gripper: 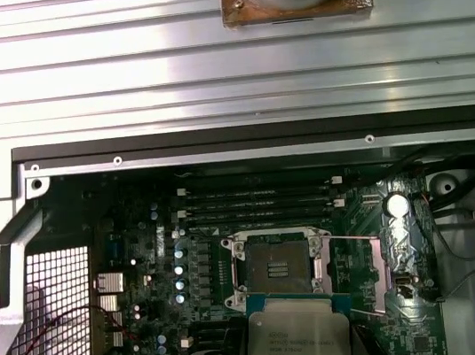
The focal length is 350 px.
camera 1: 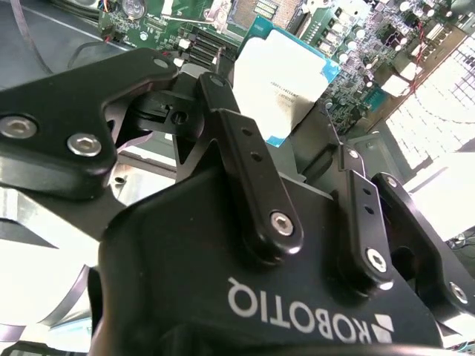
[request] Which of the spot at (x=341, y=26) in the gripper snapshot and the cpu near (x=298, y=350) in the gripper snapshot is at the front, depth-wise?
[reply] The cpu near (x=298, y=350) in the gripper snapshot, it seems.
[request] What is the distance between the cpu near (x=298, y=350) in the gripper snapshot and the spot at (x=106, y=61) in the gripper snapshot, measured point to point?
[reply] I get 34.9 centimetres.
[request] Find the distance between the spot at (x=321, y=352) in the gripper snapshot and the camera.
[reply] 14.5 centimetres, roughly.
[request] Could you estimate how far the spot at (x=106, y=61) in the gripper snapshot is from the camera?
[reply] Looks like 38.2 centimetres.
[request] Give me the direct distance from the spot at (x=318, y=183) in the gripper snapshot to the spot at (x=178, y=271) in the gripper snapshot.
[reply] Best guess: 15.4 centimetres.
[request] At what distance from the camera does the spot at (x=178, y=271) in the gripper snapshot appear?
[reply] Estimated at 33.1 centimetres.
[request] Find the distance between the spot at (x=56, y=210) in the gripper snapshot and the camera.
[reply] The depth is 23.8 centimetres.
